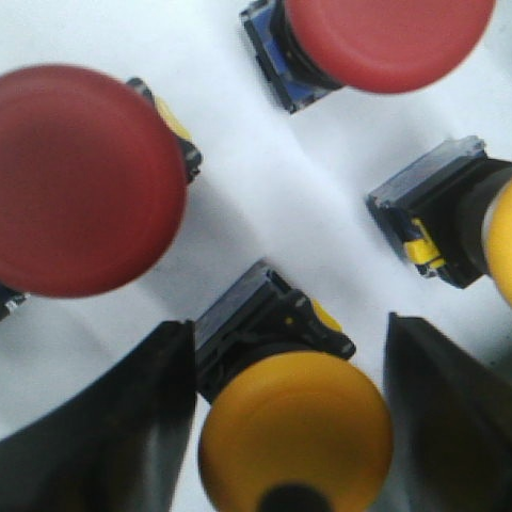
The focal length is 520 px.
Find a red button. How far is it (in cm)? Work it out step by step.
Pixel: (66, 181)
Endpoints: (66, 66), (66, 296)
Apparent size = 296 - 66 = 230 px
True size: about 3.7 cm
Distance = focal length * true size / apparent size = 520 * 3.7 / 230 = 8.4 cm
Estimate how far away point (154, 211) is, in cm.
8.7
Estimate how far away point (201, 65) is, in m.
0.157
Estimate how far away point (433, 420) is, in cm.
9.5
